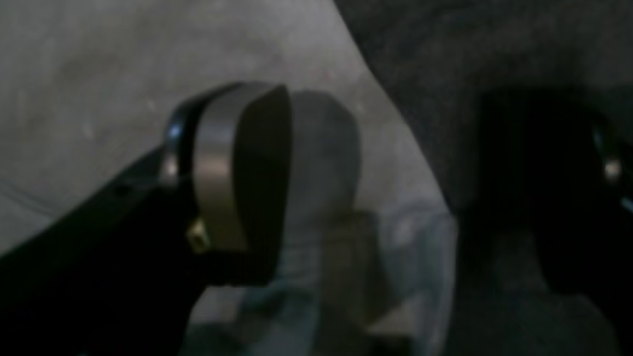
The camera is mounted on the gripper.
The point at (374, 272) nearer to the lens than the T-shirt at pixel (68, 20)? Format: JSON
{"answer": true}
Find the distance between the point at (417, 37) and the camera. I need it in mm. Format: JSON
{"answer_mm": 125}
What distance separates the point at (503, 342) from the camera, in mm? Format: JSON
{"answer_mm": 135}
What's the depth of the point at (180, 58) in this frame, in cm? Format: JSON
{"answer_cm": 14.4}
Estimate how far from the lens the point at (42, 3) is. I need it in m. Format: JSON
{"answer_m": 0.148}
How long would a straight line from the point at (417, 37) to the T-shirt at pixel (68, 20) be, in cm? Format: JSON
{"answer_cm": 10.1}
